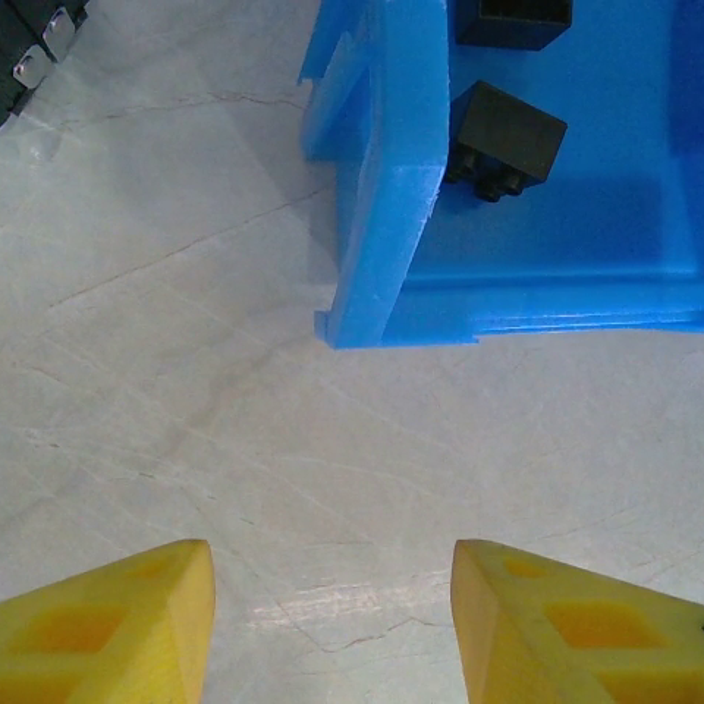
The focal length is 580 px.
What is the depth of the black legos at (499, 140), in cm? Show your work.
Real span ≈ 3.2 cm
Endpoints: (474, 192), (520, 100)
Apparent span = √((520 - 474)² + (192 - 100)²) = 103 px
Distance = focal length · real span / apparent span = 580 · 3.2 / 103 = 18.0 cm
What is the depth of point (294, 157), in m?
0.197
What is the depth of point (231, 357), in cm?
20.1
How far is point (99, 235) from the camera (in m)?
0.190
